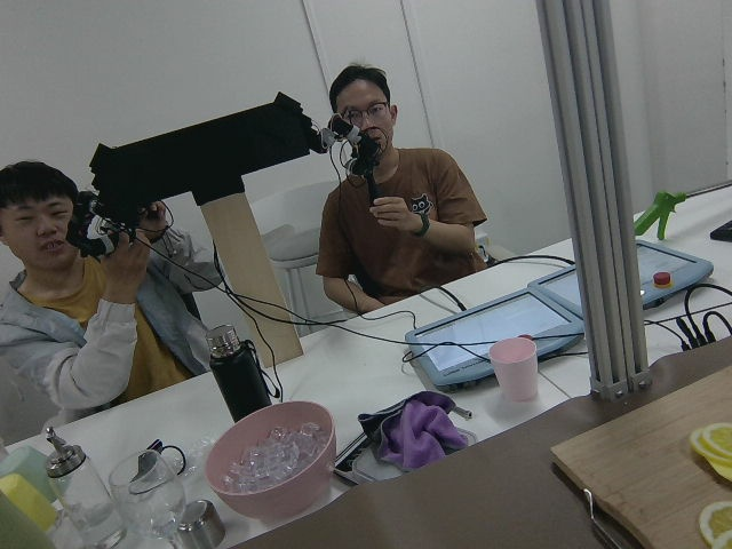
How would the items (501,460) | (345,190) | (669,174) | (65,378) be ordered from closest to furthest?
(501,460)
(65,378)
(345,190)
(669,174)

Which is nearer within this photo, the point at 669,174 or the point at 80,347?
the point at 80,347

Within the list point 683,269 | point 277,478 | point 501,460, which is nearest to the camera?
point 501,460

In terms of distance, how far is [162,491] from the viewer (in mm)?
643

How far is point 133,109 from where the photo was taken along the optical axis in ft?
7.164

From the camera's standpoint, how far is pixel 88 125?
2.154m

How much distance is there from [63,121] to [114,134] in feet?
0.631

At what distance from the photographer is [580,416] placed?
0.635 m

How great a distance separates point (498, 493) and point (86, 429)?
38.03 inches

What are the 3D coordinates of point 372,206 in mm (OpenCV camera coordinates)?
(14, -186, 1389)

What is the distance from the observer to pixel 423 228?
1.491m

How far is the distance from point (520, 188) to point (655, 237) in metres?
1.497

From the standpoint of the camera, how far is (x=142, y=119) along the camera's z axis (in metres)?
2.203

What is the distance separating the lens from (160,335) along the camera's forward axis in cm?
142.4

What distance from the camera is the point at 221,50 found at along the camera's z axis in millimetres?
2215

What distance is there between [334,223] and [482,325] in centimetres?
77.0

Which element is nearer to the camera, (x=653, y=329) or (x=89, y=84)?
(x=653, y=329)

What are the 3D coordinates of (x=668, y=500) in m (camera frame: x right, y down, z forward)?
(0.279, 0.207, 0.490)

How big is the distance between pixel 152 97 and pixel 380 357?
5.511 ft

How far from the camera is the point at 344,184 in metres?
1.657

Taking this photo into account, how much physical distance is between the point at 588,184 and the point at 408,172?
1123mm

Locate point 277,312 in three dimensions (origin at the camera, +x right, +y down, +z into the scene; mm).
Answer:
(-196, 77, 1165)

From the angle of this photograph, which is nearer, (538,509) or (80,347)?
(538,509)
